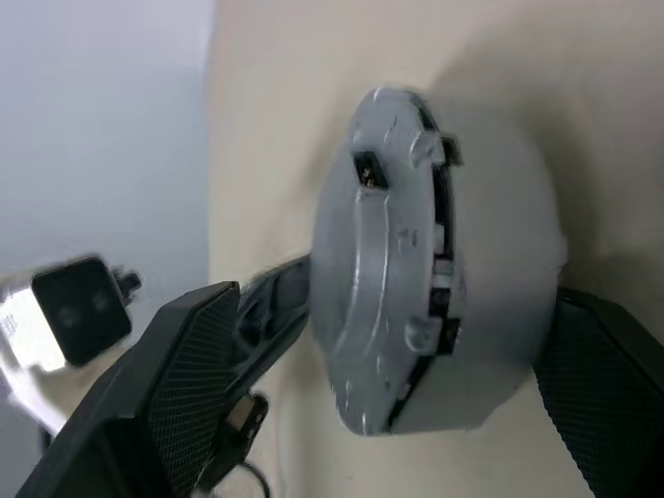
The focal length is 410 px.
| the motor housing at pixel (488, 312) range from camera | 7.2 cm |
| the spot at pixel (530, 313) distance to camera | 7.6 cm |
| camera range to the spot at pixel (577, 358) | 7.3 cm |
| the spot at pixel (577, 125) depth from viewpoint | 8.9 cm |
